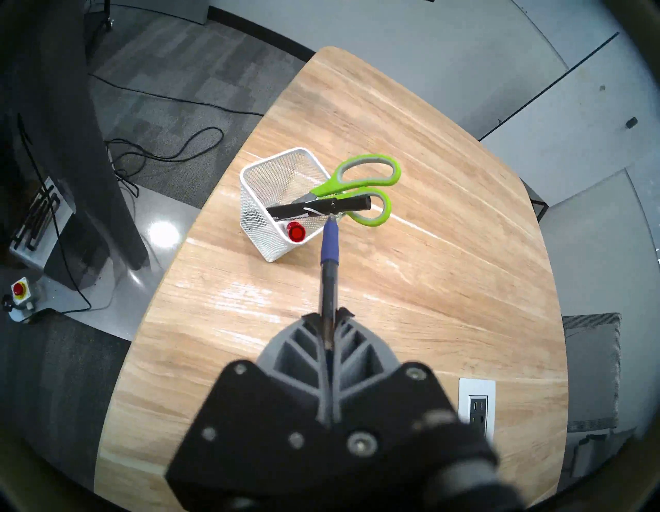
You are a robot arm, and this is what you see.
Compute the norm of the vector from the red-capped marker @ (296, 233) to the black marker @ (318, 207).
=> About 1.7 in.
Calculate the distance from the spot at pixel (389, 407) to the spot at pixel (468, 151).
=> About 35.0 in.
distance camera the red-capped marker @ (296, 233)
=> About 9.4 in.
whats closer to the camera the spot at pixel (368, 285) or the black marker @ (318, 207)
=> The black marker @ (318, 207).
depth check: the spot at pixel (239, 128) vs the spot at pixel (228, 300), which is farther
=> The spot at pixel (239, 128).
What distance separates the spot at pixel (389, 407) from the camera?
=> About 2.4 in.
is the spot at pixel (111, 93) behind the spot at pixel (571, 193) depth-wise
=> Nope.
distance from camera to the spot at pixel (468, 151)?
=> About 29.6 in.
